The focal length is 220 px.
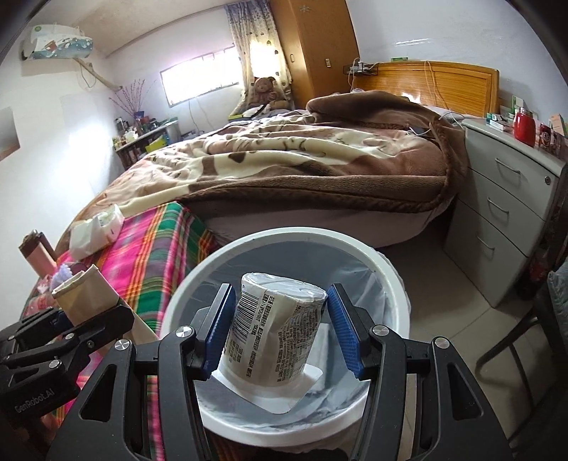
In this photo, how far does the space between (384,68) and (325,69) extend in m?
0.578

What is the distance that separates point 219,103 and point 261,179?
2.326 meters

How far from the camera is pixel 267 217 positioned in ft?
1.668

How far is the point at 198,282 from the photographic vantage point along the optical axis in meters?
0.247

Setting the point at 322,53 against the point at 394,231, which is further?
the point at 322,53

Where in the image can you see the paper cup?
(85,294)

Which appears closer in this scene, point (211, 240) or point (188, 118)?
point (211, 240)

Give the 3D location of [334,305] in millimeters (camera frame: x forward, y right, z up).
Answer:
(101, 27, -34)

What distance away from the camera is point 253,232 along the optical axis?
0.517 m

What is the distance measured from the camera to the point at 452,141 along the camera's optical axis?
0.480m

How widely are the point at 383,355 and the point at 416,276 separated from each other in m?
0.835

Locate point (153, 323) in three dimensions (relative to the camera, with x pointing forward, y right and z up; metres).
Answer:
(0.200, -0.138, -0.097)

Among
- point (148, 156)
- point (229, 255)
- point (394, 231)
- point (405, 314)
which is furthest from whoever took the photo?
point (148, 156)

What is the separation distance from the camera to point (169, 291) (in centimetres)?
25.3

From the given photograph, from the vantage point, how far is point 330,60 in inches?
56.41

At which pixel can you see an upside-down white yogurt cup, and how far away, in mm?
[277,337], 90 mm

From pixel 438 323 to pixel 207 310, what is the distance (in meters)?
0.775

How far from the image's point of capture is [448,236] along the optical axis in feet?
2.310

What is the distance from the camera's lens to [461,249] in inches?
25.12
